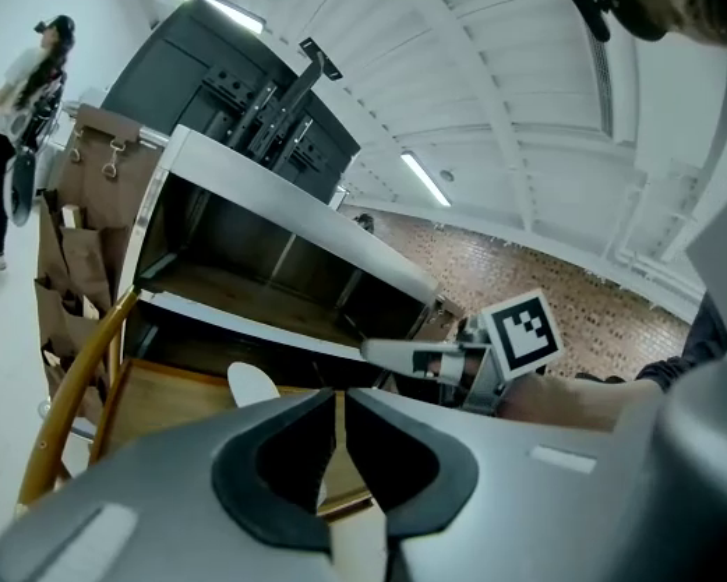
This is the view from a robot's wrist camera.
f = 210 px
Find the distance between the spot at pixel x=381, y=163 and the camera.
3890 millimetres
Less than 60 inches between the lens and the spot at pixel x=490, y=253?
No
